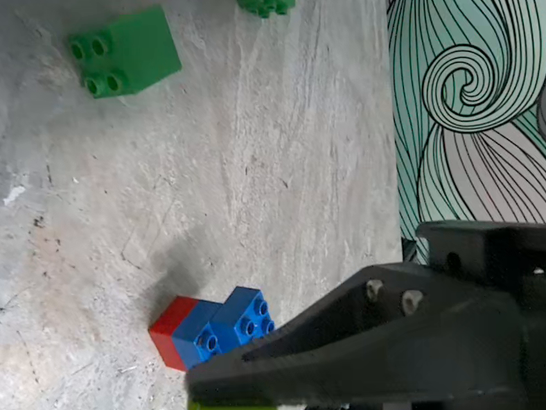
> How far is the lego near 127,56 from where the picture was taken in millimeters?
232mm
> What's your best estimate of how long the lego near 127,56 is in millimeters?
50mm
